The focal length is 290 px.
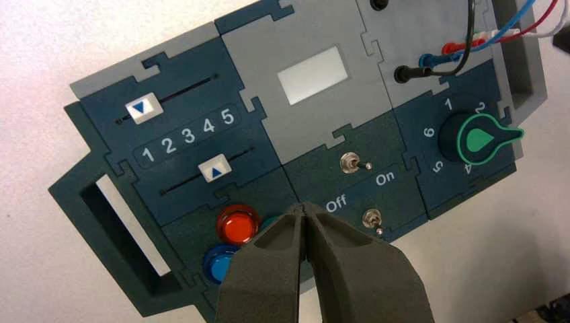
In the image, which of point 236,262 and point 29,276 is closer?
point 236,262

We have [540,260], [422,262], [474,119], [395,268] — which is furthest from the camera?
[540,260]

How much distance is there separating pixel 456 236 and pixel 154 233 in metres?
0.352

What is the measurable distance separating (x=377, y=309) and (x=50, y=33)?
0.300 m

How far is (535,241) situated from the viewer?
0.394 m

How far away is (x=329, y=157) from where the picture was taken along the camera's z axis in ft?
0.744

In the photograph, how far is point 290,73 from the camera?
8.16 inches

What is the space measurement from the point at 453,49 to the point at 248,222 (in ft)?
0.679

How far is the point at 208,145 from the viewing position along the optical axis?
0.204m

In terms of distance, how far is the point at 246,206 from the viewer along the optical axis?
0.715 ft

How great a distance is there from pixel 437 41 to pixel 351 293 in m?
0.227

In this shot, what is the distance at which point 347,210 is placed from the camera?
24.0 cm

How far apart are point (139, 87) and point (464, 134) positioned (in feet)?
0.789

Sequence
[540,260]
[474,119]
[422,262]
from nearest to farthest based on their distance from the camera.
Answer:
[474,119], [422,262], [540,260]

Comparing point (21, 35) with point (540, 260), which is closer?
point (21, 35)

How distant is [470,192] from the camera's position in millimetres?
263

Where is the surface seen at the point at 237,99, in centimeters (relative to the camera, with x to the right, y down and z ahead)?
(-3.3, -4.4, 20.2)

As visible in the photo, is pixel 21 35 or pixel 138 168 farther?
pixel 21 35

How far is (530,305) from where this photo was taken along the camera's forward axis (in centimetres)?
41.9

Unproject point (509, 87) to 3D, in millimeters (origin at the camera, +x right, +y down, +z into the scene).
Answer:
(195, -66, 251)

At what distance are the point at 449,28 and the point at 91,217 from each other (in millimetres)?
299

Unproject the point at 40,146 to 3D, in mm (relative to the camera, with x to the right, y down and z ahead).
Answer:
(-209, -14, 247)

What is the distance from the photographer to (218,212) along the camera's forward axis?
0.216 meters
